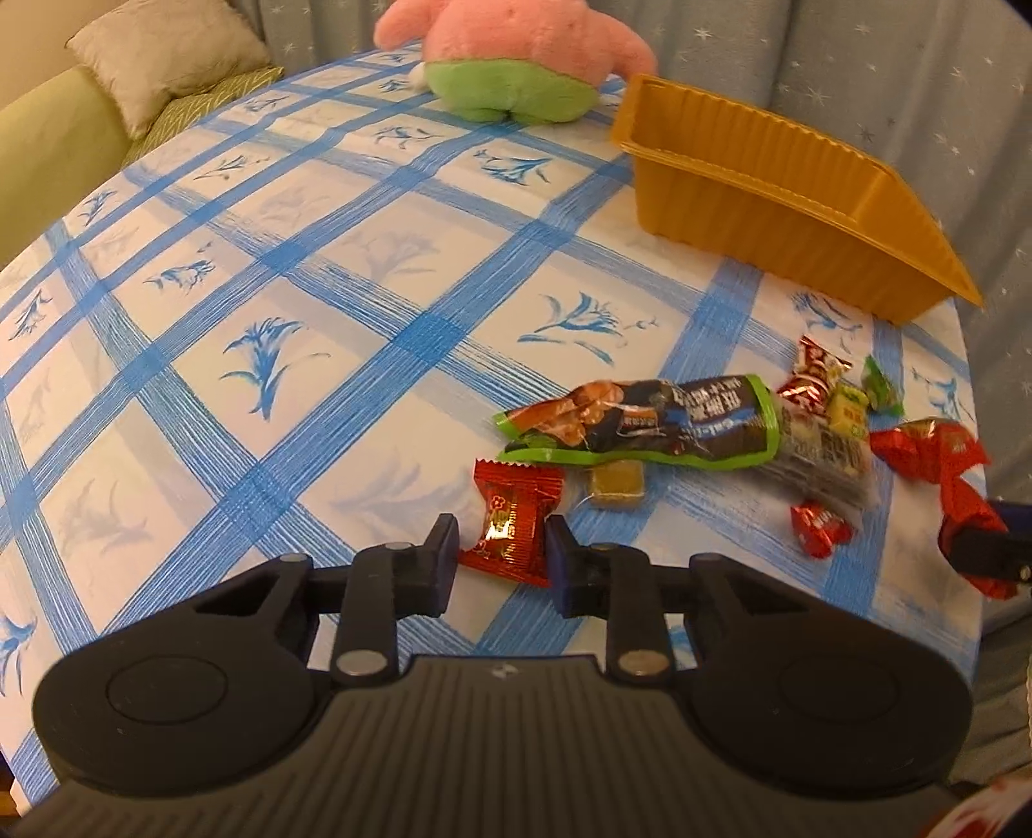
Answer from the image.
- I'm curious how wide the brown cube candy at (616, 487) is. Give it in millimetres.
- Approximately 22 millimetres.
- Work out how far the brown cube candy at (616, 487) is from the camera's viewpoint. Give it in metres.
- Approximately 0.177 metres.
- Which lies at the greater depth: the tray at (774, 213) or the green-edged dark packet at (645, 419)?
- The tray.
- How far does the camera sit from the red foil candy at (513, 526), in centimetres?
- Approximately 16.2 centimetres.
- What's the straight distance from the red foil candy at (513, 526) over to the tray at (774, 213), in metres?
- Approximately 0.225 metres.
